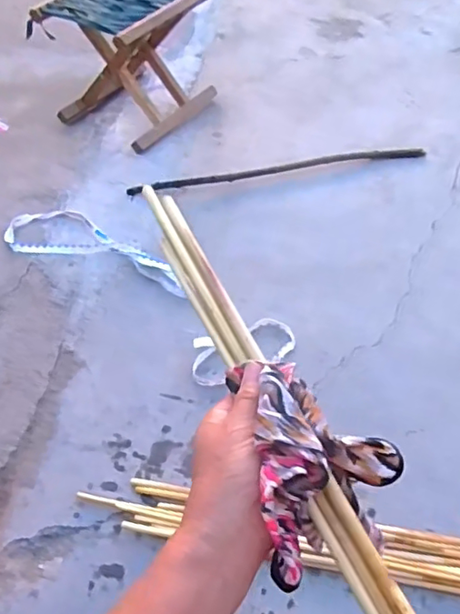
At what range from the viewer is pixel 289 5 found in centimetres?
175.3

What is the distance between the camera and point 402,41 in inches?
62.04

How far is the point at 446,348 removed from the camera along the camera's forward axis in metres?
0.940

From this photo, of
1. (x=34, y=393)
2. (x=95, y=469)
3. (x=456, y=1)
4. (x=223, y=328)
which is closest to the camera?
(x=223, y=328)

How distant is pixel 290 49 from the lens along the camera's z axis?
62.31 inches

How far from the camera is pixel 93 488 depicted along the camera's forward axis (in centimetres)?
80.4

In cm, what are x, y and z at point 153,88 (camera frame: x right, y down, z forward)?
(-19.6, -55.4, 145.8)

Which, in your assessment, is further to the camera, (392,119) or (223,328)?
(392,119)

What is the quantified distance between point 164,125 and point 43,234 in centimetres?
38.9

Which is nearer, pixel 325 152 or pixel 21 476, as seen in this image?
pixel 21 476

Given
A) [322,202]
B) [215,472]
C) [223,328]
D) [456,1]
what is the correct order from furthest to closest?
[456,1]
[322,202]
[223,328]
[215,472]

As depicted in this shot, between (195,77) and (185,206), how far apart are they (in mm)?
493

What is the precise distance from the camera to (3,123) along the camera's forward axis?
54.27 inches

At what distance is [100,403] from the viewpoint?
0.886 meters

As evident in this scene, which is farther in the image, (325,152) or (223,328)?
(325,152)

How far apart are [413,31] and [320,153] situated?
1.981 feet

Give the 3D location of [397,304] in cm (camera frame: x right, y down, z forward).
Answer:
(29.2, -0.4, 100.4)

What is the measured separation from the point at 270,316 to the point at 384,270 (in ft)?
0.762

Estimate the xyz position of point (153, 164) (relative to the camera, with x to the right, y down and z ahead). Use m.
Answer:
(-0.170, -0.315, 1.264)

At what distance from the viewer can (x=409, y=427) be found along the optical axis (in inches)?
34.36

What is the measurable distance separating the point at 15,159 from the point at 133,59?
35.8 centimetres

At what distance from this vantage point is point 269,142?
4.336 ft

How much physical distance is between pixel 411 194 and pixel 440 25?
0.726 meters
